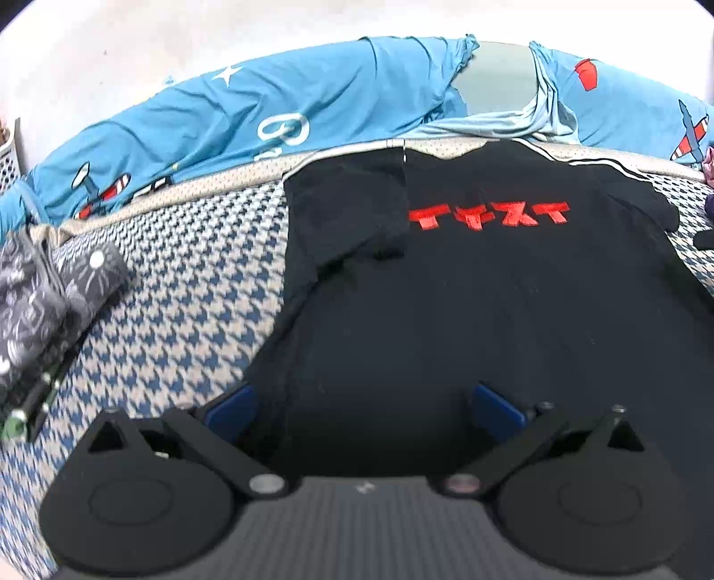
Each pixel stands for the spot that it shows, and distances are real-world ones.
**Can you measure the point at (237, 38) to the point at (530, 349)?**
They're about 59 centimetres apart.

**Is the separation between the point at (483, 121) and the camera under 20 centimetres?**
No

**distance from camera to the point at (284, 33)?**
Approximately 38 centimetres.

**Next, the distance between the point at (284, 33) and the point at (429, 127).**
It's about 29 centimetres.

